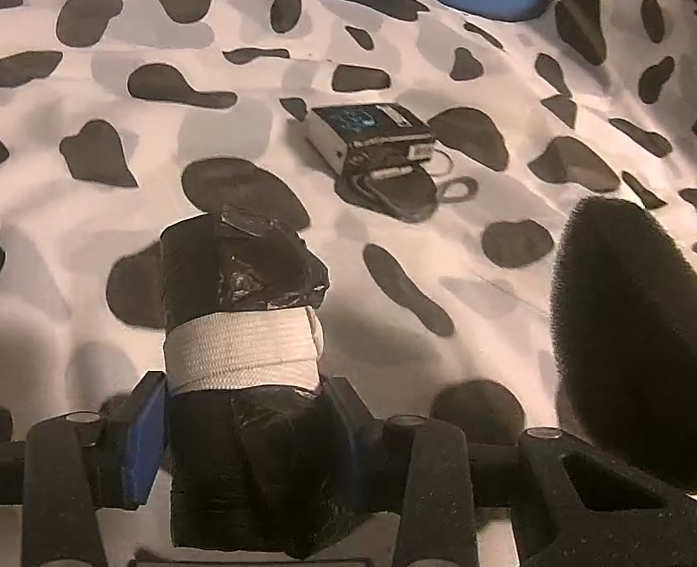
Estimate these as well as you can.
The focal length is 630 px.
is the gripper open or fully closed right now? open, with its jaws apart
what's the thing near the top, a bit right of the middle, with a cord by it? a small black and white box
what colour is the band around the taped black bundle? white
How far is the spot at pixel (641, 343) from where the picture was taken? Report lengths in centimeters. 20.9 centimeters
